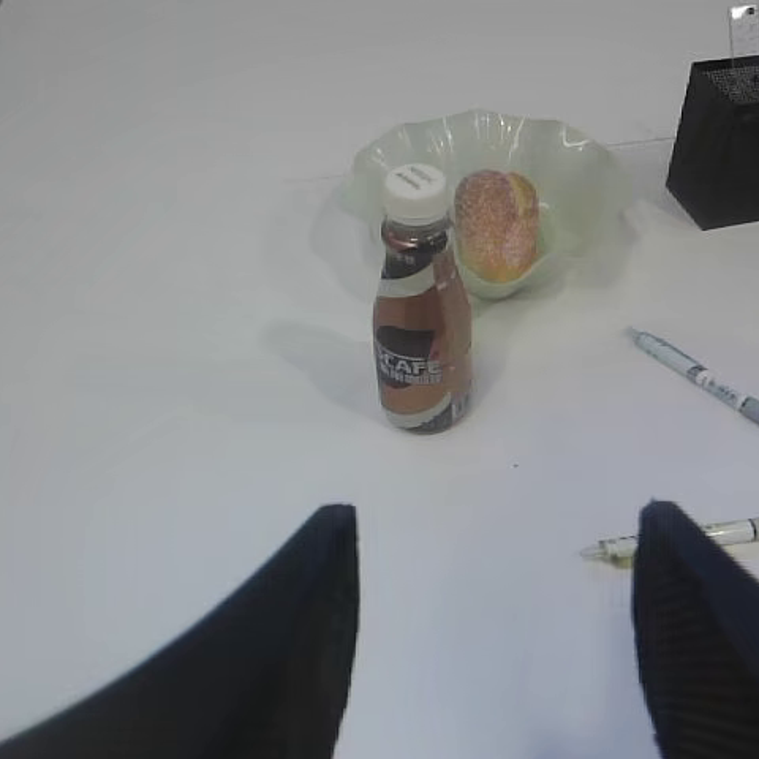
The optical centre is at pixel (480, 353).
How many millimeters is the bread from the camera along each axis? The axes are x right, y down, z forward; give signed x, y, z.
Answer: [10, -100, 547]
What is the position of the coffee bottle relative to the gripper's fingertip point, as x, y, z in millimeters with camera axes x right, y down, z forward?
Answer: [-34, -56, 291]
